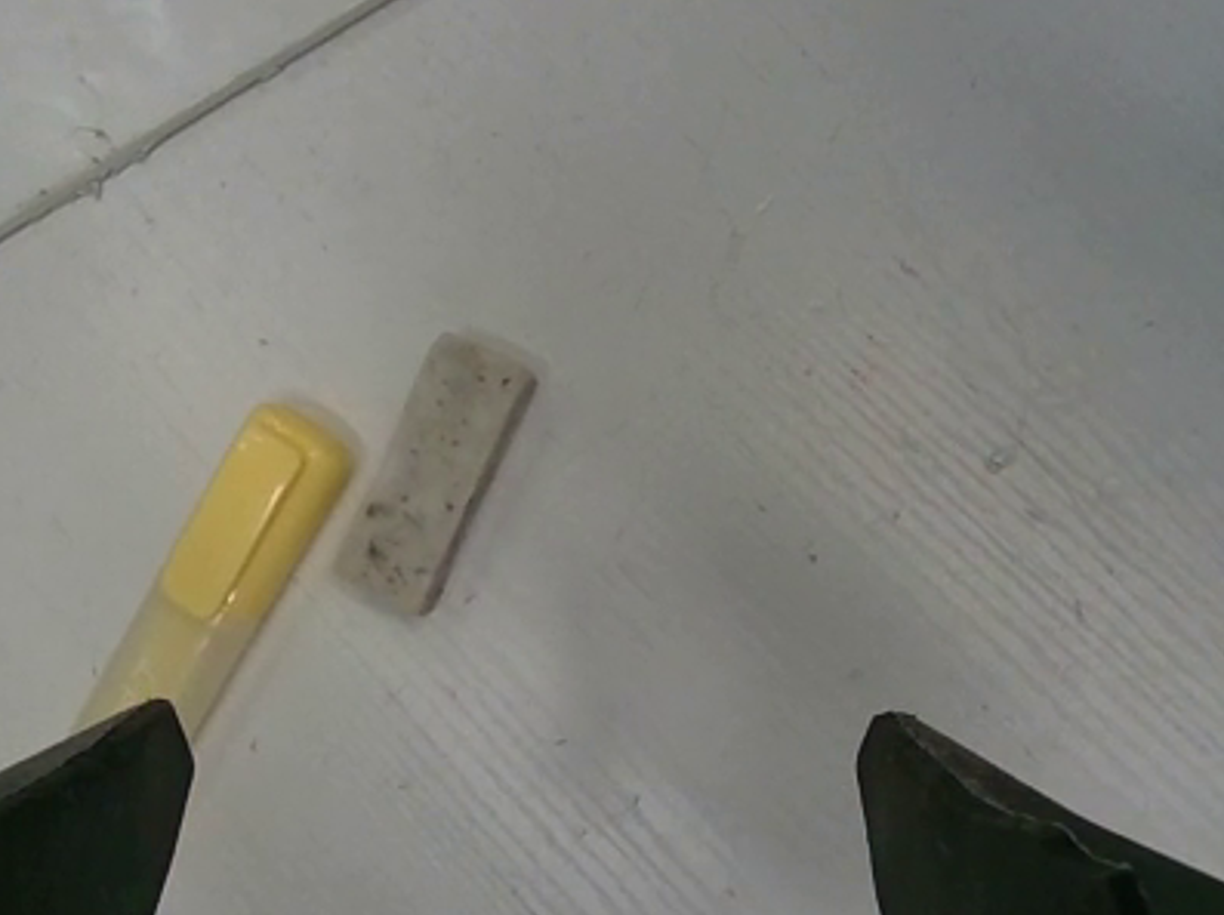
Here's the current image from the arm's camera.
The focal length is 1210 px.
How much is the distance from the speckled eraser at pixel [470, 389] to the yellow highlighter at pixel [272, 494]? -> The direct distance between the speckled eraser at pixel [470, 389] and the yellow highlighter at pixel [272, 494] works out to 45 millimetres.
